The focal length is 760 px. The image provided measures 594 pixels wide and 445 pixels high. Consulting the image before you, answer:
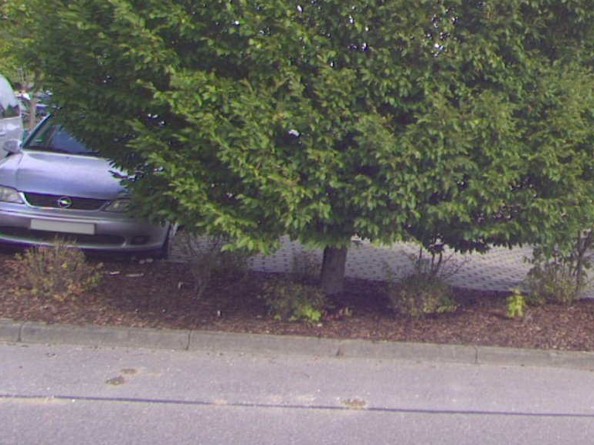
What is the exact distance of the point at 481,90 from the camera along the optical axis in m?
5.96

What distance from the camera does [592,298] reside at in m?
7.49

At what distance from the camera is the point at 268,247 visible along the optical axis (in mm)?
5084

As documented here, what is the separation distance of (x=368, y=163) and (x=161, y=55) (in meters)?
1.38

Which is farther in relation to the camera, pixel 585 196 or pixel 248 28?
pixel 585 196

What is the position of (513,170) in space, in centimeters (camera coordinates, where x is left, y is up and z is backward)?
(-150, 34, -518)

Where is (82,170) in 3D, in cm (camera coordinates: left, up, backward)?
(186, 47, -745)

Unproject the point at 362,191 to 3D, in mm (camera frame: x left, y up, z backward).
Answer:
(-432, 193, -5043)

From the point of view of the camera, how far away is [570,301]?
6888 millimetres

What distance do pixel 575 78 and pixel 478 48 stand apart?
97 cm

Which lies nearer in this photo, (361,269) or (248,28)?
(248,28)

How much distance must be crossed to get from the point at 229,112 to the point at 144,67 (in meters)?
0.56

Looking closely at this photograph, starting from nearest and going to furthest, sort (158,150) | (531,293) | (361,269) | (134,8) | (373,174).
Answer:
(134,8) → (158,150) → (373,174) → (531,293) → (361,269)

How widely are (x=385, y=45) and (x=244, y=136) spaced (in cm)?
106

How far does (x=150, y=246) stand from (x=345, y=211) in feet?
9.04

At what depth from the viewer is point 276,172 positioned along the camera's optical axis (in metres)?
4.93

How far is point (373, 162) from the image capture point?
4833mm

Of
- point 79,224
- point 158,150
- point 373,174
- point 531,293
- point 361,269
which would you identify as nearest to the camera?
point 158,150

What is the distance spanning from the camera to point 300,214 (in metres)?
4.97

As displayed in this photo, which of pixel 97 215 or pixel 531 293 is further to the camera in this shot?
pixel 531 293

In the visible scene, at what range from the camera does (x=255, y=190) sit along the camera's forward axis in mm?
5111

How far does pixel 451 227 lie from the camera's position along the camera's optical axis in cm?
550

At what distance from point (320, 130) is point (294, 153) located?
0.84ft
